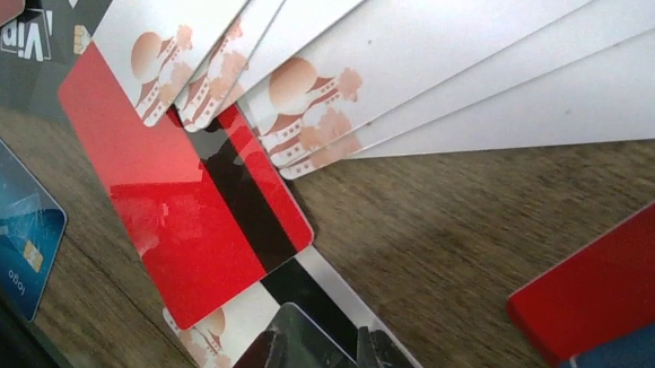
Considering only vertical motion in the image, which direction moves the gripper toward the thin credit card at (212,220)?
Up
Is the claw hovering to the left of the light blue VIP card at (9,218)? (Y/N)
N
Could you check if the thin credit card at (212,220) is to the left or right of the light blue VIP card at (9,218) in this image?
Right
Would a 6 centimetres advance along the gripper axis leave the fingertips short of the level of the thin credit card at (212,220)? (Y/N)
N
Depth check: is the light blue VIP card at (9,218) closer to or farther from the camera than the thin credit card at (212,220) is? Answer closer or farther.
Farther
